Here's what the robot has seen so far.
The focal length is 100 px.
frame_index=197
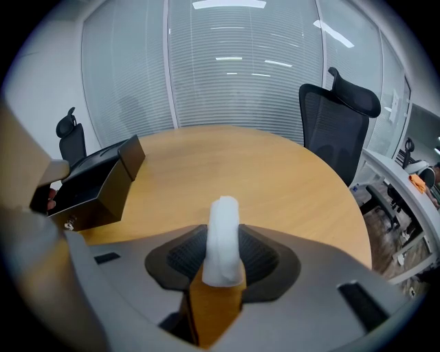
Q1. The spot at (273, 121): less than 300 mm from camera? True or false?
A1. False

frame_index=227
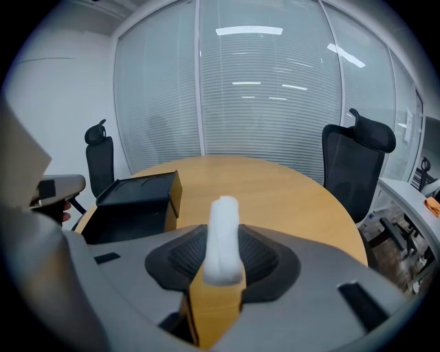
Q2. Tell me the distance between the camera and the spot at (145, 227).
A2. About 212 mm

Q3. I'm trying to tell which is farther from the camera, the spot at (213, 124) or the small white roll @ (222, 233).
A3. The spot at (213, 124)

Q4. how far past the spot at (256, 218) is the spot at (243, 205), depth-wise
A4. About 43 mm

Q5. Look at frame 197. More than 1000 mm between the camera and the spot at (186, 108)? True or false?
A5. False

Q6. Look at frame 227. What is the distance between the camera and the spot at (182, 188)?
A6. About 383 mm

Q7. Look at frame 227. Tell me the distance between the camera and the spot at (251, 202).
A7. About 301 mm

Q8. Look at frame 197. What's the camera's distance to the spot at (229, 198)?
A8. About 123 mm

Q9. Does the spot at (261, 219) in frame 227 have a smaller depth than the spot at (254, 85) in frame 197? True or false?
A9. True

